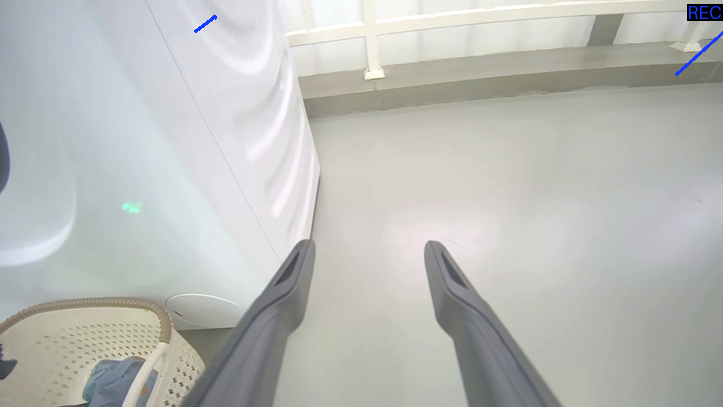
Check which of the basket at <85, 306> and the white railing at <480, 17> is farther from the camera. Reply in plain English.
Looks like the white railing.
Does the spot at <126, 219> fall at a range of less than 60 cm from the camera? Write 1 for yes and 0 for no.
1
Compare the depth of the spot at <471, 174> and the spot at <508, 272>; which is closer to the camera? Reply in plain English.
The nearer one is the spot at <508, 272>.
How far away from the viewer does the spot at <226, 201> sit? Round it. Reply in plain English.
Around 26 cm.
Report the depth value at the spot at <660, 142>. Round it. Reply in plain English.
Its depth is about 61 cm.
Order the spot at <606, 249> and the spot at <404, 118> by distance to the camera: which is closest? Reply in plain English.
The spot at <606, 249> is closest.
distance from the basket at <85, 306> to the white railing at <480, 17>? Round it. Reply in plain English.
approx 112 cm
